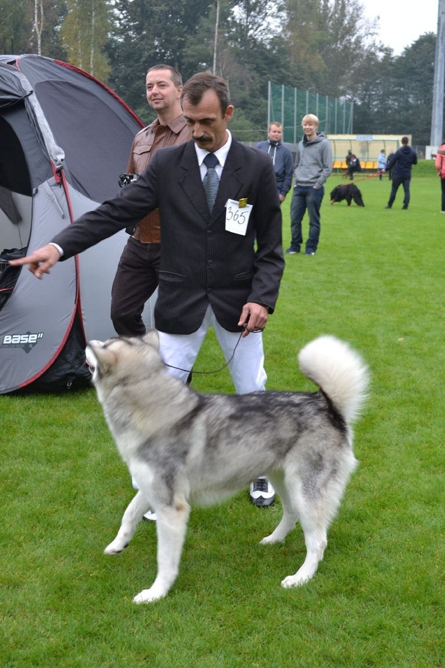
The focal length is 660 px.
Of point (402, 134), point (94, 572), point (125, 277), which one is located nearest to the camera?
point (94, 572)

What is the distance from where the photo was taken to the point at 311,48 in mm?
68688

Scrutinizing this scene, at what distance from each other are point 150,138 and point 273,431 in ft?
7.40

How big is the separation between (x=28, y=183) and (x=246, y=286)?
13.6 feet

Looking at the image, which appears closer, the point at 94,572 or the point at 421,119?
the point at 94,572

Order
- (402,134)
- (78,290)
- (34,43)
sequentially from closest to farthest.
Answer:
1. (78,290)
2. (34,43)
3. (402,134)

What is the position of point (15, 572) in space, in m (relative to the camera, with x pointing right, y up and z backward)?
(-0.99, -1.14, -3.15)

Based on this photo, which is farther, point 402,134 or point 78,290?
point 402,134

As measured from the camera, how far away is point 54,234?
18.0ft

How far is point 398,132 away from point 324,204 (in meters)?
53.8

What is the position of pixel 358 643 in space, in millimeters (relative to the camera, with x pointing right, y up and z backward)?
(557, -1273, -2705)

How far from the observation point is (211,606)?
116 inches

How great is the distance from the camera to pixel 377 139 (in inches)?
1978

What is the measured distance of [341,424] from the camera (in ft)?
10.1

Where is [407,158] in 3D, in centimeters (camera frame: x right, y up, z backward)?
(504, 478, -1789)

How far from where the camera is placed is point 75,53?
42312 millimetres

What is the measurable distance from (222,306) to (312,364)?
0.61 m

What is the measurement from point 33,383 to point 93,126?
2450 millimetres

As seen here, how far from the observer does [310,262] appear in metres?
11.5

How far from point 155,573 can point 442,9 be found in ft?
136

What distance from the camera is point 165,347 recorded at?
3.53 meters

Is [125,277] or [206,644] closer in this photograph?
[206,644]

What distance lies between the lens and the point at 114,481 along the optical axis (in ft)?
13.5
